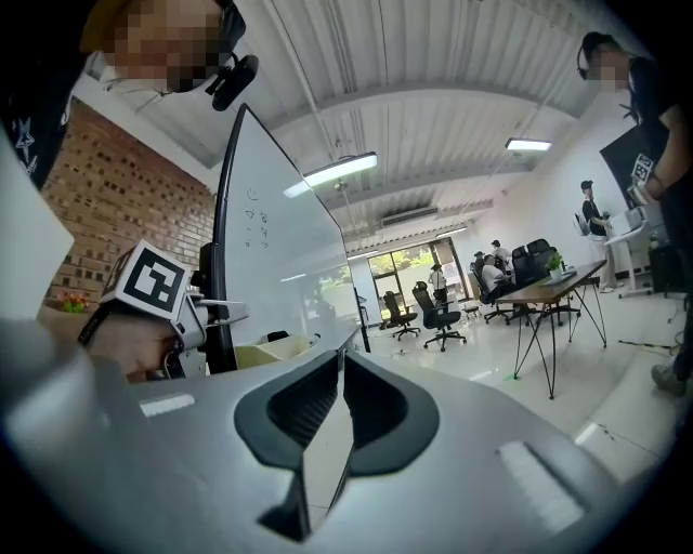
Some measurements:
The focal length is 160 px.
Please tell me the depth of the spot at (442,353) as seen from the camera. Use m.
1.785 m
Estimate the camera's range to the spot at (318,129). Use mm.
1314 mm
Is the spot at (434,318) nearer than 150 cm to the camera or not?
no
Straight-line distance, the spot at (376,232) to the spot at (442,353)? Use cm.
257.2 cm
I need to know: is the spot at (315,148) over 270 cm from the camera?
no
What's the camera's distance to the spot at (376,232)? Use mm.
3413 mm
